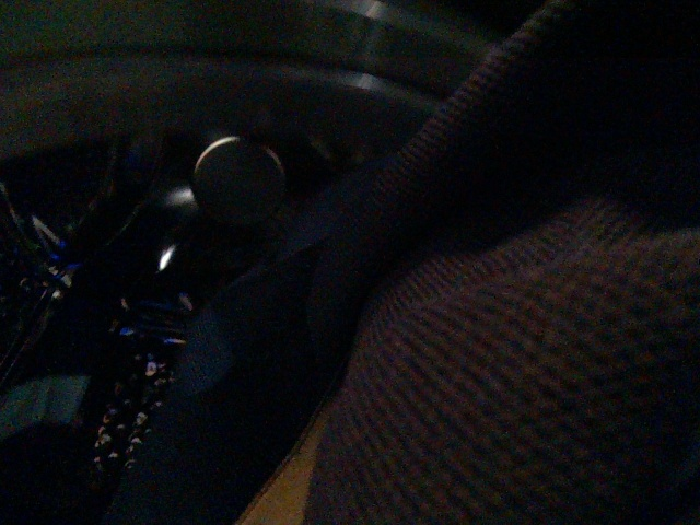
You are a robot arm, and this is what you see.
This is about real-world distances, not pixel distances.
Measure the straight-line distance from pixel (16, 325) to pixel (123, 415).
=> 15 centimeters
Is pixel (114, 246) nearer to the camera than pixel (123, 415), or the other way round?
=> Pixel (123, 415)
Q: distance between pixel (114, 246) and pixel (66, 393)?
=> 16 centimeters
Quick one: pixel (119, 451) or pixel (63, 249), which is farther out from the camera?
=> Pixel (63, 249)
Judge whether pixel (16, 325) lies more than 69 centimeters away from the camera. Answer yes or no.
=> No
How far away does pixel (66, 393) sit from the point where this was shot?
=> 40 centimeters
How far is pixel (63, 249) to pixel (42, 232)?
=> 3 centimeters
At what distance from the camera does pixel (42, 232) appear?
=> 46 centimeters
